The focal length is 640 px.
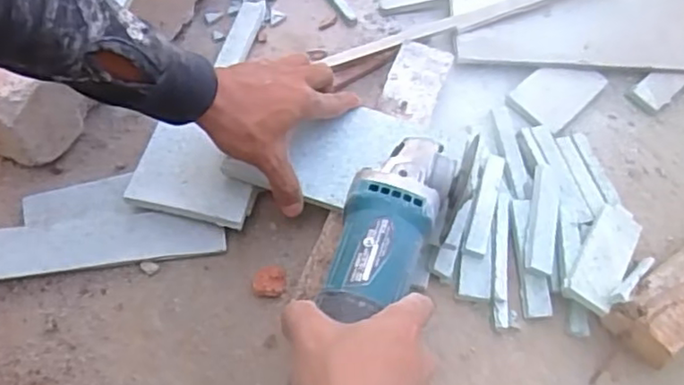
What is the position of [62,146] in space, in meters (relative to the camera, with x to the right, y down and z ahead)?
(-0.244, -0.040, 0.559)

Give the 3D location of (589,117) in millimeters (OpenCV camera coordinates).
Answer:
(247, -75, 638)

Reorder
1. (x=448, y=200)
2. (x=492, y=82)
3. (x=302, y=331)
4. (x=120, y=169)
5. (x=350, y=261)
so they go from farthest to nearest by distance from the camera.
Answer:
(x=492, y=82)
(x=120, y=169)
(x=448, y=200)
(x=350, y=261)
(x=302, y=331)

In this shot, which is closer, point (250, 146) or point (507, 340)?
point (250, 146)

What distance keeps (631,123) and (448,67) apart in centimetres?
20.2

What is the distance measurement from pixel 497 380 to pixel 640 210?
8.67 inches

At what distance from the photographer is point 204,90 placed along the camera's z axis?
41.4cm

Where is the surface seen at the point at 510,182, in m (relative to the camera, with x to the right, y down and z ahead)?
(0.154, -0.009, 0.583)

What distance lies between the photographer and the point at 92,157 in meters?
0.58

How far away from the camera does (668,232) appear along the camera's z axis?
57.8 centimetres

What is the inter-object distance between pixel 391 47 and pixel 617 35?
0.779 ft

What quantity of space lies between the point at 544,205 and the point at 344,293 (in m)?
0.23

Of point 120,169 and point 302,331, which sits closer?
point 302,331

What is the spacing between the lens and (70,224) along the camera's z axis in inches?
20.56

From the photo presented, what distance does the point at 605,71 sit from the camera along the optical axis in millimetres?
654

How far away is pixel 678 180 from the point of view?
0.61 m

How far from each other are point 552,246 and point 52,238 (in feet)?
1.34

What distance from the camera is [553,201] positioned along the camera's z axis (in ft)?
1.82

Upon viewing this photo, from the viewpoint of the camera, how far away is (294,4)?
0.69 m

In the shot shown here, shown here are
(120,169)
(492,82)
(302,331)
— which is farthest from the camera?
(492,82)

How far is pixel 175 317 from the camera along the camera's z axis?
511 millimetres

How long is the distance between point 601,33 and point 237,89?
0.41 meters

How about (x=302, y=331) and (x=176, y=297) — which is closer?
(x=302, y=331)
